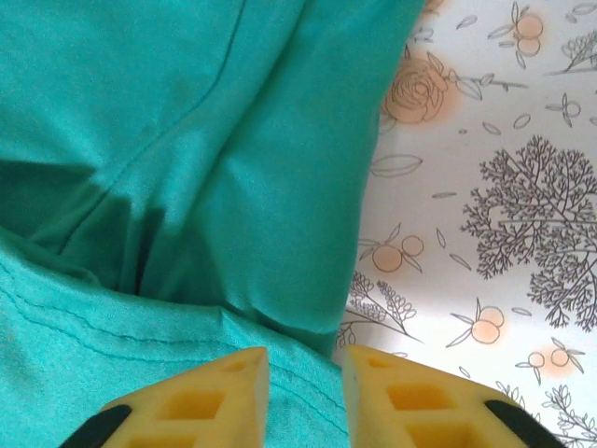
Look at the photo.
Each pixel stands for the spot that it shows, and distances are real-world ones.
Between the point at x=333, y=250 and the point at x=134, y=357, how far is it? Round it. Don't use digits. eight centimetres
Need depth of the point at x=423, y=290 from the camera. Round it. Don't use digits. fourteen centimetres
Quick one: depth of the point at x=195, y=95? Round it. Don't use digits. thirteen centimetres
